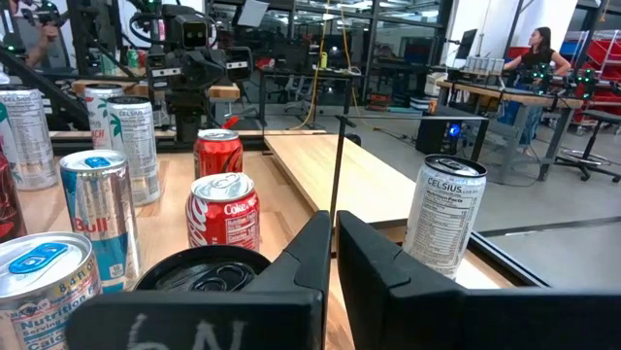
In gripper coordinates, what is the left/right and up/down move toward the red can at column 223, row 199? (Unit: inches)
left: 3.2 / down: 2.2
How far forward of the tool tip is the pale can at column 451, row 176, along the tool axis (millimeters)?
147
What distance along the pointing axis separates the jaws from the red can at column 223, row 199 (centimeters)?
13.7
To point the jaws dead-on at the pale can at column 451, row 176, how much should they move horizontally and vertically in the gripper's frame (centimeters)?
right: 10.7 / down: 3.8
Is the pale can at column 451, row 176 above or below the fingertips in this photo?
above
